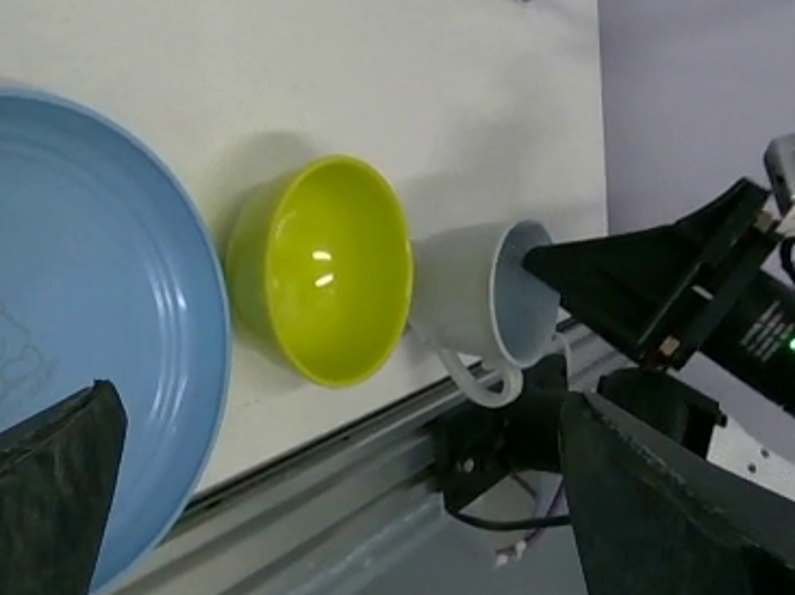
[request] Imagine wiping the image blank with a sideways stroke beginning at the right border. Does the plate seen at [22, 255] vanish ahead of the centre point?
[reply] no
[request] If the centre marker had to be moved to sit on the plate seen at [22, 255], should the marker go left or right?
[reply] left
